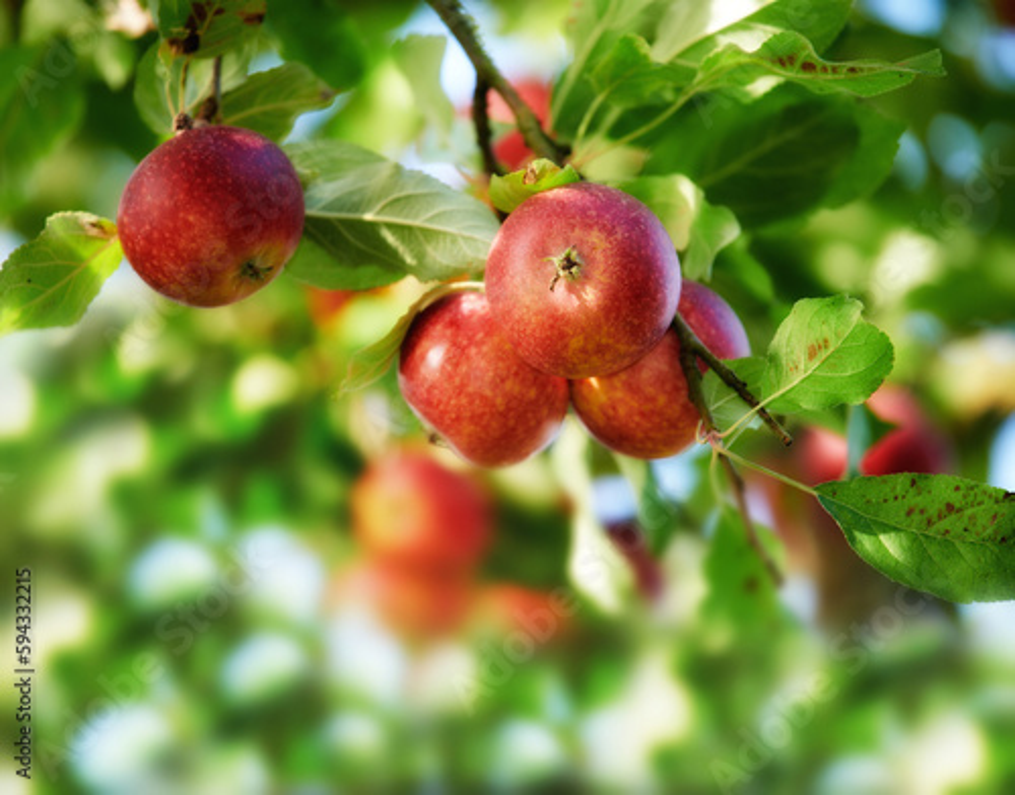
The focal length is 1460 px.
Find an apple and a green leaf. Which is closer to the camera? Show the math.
Apple: at (583, 280), depth ≈ 50.6 cm
Green leaf: at (780, 153), depth ≈ 65.5 cm
Compare the depths: 50.6 < 65.5
Closer: apple
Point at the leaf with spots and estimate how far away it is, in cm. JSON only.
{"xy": [813, 67], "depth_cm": 51.5}
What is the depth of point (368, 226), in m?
0.570
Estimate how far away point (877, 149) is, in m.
0.651
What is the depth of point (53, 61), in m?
0.764
